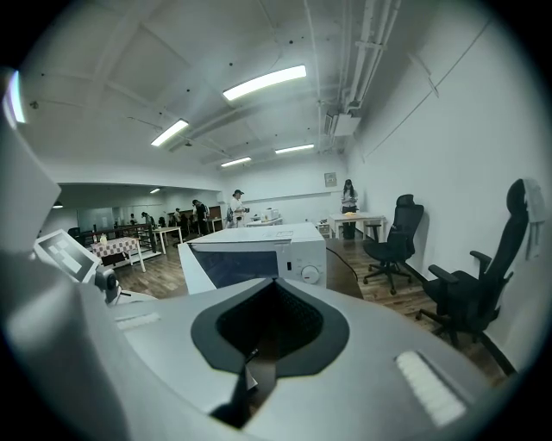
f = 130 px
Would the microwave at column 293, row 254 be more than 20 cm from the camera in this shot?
yep

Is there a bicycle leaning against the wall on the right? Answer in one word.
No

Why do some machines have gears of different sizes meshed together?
Gears of different sizes let a machine trade turning speed for turning force, or the other way round.

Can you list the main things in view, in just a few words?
Microwave, office chairs, tables, people, ceiling lights, pipes, gripper.

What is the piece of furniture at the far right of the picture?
It is a black office chair with a headrest and armrests.

